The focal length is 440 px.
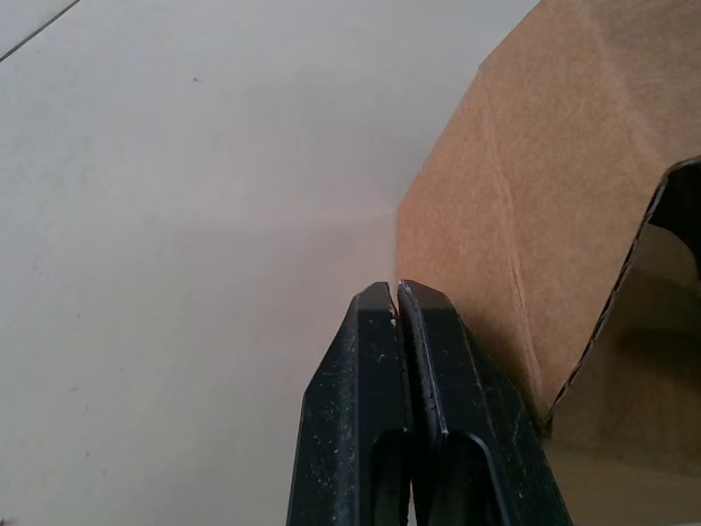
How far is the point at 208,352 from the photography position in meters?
0.11

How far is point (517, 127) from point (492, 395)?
5.2cm

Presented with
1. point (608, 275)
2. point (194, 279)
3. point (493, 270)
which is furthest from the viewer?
point (194, 279)

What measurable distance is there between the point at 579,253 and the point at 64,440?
0.10 meters

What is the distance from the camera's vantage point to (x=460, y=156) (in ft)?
0.34

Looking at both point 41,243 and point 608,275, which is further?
point 41,243

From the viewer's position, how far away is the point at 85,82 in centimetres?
14.7

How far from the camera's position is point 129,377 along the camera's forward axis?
102 millimetres

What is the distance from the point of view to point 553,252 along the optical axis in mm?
70

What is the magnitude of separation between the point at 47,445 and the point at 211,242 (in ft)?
0.20

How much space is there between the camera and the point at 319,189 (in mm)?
147

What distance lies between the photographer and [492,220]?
8.7 centimetres

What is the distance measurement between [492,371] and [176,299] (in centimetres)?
8.2

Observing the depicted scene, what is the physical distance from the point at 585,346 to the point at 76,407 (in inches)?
3.94

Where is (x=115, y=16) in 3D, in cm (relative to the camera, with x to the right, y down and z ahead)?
(-9.0, -9.5, 16.8)

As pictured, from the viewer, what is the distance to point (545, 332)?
0.225 feet

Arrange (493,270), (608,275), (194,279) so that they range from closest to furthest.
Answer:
(608,275) < (493,270) < (194,279)

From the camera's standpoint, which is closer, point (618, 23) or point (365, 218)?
point (618, 23)

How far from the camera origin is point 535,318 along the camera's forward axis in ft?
0.23

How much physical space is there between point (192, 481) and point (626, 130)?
0.334ft

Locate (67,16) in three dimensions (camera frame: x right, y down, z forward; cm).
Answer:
(-10.3, -9.0, 16.0)

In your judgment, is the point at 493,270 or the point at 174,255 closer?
the point at 493,270

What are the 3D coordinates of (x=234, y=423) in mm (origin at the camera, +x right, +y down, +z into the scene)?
(-27, 36, 101)
